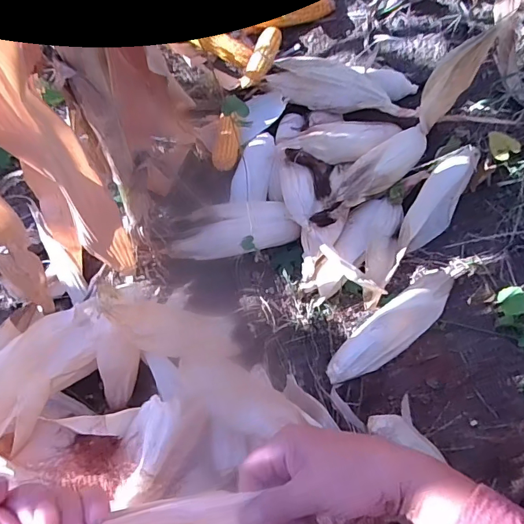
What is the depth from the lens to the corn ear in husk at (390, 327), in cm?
67.7
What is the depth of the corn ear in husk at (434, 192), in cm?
71.9
